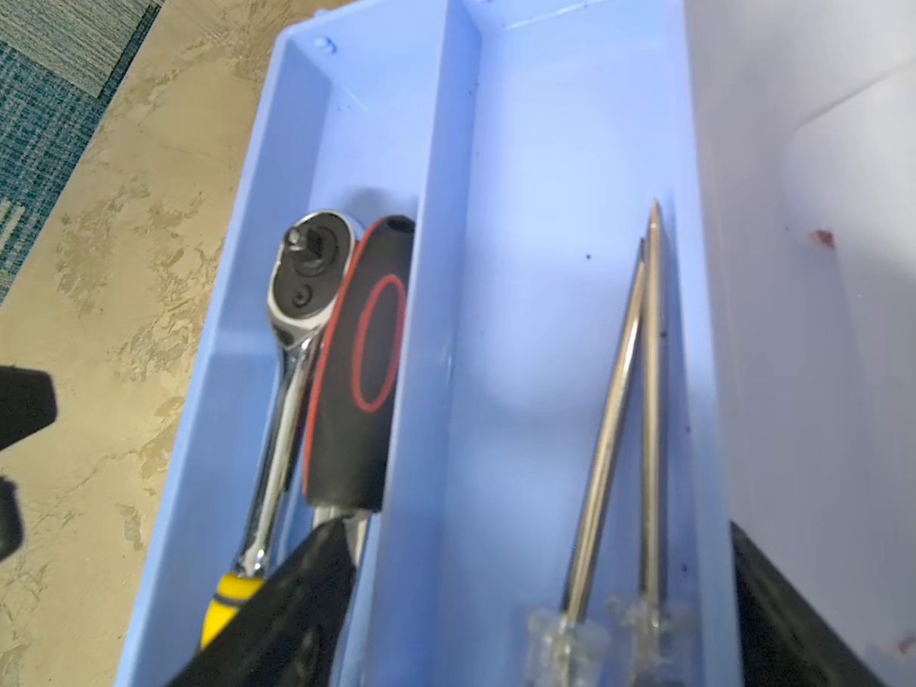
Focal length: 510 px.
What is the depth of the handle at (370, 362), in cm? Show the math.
Physical size: about 1.8 cm
Edge pixels: (320, 356), (398, 366)
Size in the image = sqrt((398 - 320)^2 + (366 - 356)^2) = 79 px
Distance = focal length * physical size / size in the image = 510 * 1.8 / 79 = 11.6 cm
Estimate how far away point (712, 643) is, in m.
0.076
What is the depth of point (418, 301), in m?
0.127
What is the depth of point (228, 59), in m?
0.500
